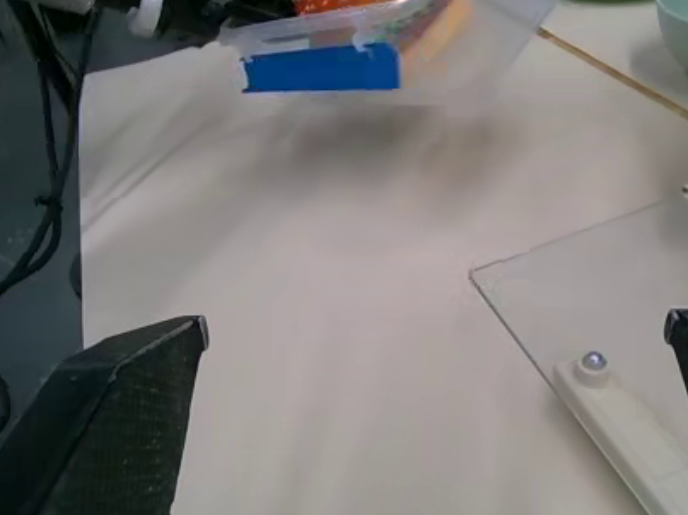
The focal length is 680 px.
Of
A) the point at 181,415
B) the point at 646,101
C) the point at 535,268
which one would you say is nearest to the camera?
the point at 181,415

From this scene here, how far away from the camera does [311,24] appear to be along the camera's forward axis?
0.37m

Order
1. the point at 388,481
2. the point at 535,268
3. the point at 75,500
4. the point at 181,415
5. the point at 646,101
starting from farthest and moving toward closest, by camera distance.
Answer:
the point at 646,101, the point at 535,268, the point at 388,481, the point at 181,415, the point at 75,500

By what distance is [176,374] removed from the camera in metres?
0.09

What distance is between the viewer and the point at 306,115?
51.8 centimetres

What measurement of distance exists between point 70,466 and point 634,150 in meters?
0.39

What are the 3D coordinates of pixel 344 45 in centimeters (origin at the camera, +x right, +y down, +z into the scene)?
(0.0, -11.5, 36.8)

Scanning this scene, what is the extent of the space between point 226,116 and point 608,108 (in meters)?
0.29

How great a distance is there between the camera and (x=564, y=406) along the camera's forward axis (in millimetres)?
261

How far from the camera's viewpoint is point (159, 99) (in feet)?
1.95

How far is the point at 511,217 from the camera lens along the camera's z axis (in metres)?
0.37

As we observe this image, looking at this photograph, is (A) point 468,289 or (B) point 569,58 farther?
(B) point 569,58

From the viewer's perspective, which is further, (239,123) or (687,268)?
(239,123)

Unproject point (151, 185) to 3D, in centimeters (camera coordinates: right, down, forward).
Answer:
(-13.3, -5.0, 48.3)

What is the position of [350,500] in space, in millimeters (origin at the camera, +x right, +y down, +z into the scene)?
(3, 93, 254)

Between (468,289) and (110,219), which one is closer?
(468,289)

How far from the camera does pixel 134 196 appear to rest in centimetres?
47.4

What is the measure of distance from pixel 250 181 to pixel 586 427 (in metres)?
0.29

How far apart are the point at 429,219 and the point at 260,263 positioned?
9.9 cm

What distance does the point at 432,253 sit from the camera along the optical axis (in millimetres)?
358

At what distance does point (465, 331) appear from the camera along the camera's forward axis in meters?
0.31

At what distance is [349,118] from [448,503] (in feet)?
1.06
